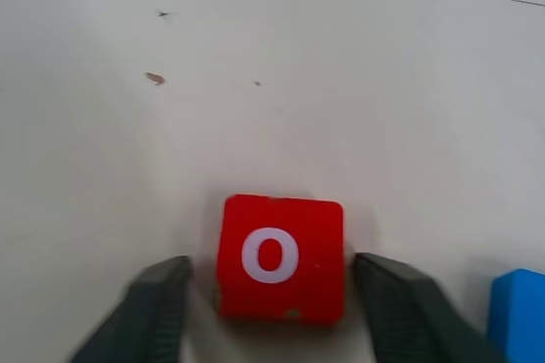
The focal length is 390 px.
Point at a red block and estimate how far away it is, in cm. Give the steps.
Location: (281, 246)
Edges: (218, 255), (343, 263)
Apparent size = √((343 - 218)² + (263 - 255)²) = 125 px
Actual size ≈ 3.1 cm
Depth = focal length · actual size / apparent size = 390 · 3.1 / 125 = 9.7 cm
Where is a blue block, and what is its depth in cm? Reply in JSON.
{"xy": [531, 313], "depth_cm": 9.8}
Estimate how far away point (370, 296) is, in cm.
9.6
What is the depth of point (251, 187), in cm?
11.9
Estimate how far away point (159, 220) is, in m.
0.12
